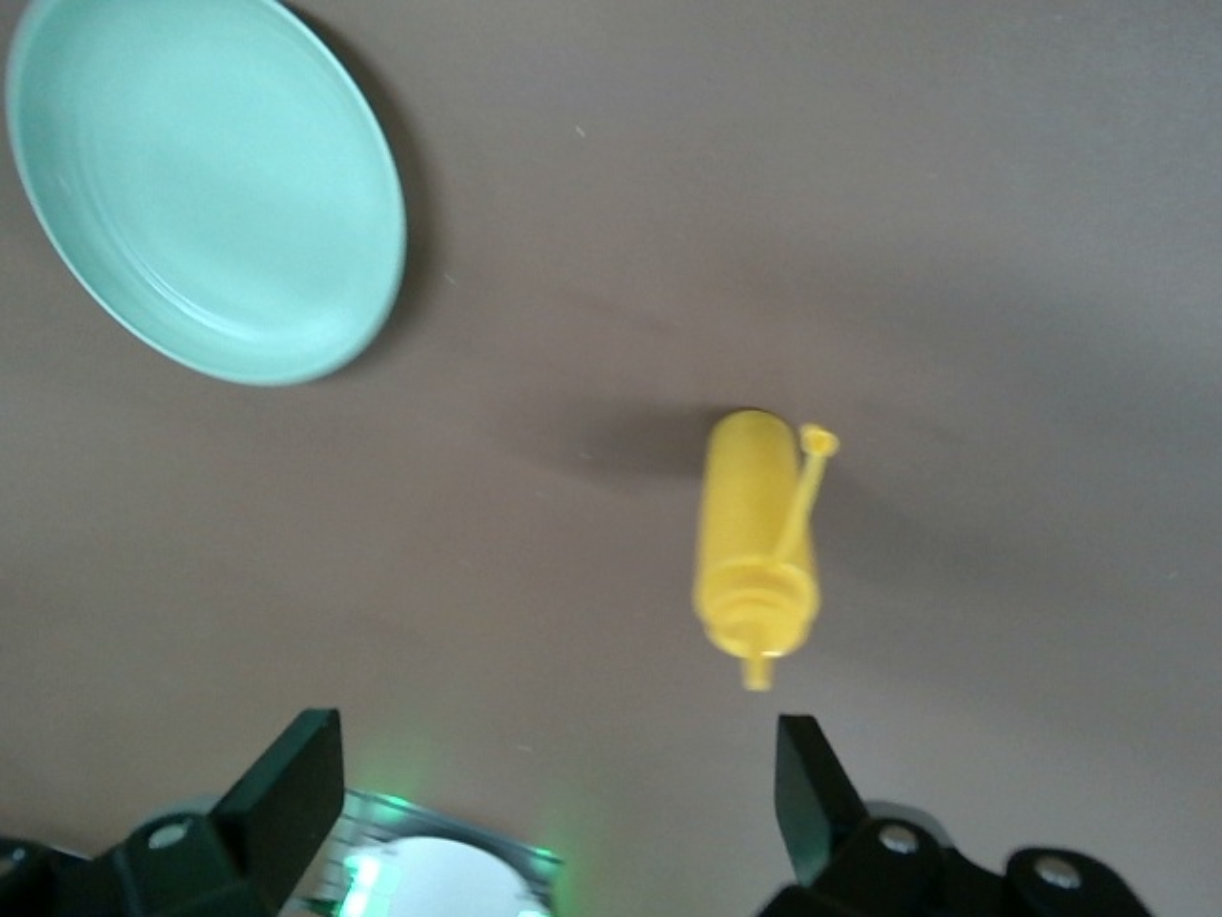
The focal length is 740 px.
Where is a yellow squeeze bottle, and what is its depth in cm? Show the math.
Pixel: (757, 577)
Opposite edges: (698, 543), (814, 556)
Size in the image = √((814 − 698)² + (556 − 543)²) = 117 px
Actual size ≈ 4.9 cm
Depth = focal length × actual size / size in the image = 740 × 4.9 / 117 = 31.0 cm
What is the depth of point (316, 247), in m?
0.39
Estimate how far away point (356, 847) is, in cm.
66.7
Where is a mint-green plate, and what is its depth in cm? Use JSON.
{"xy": [205, 163], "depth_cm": 37.7}
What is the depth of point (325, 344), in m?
0.41
